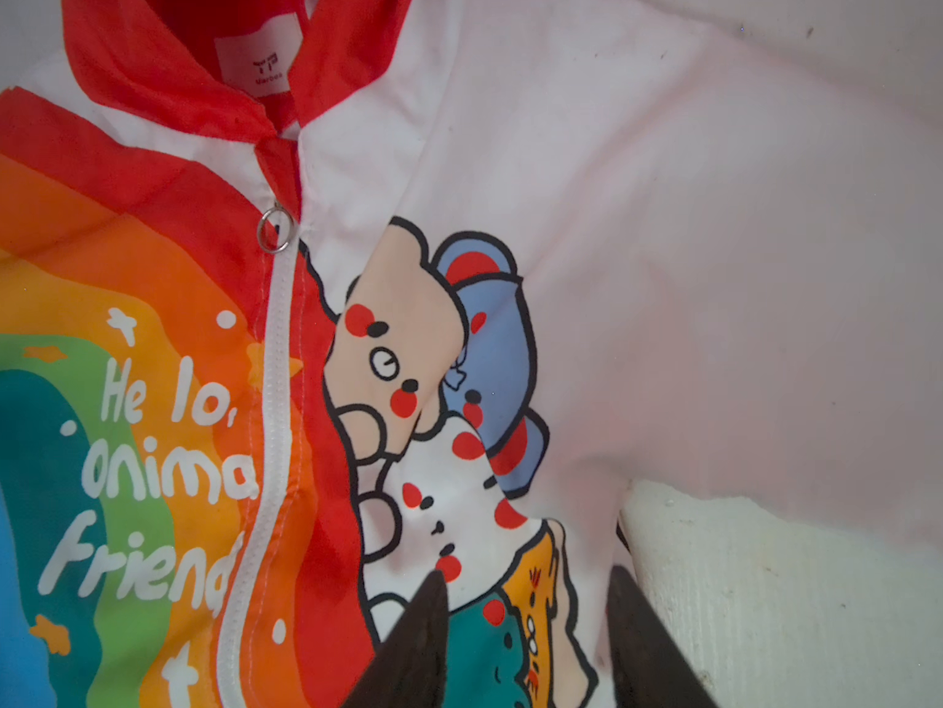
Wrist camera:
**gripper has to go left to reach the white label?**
Yep.

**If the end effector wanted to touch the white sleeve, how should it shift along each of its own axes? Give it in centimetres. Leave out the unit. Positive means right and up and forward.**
[+11.7, +3.0, +8.8]

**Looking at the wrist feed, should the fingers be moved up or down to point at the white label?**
up

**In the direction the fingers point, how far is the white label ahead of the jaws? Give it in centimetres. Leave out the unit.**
15.9

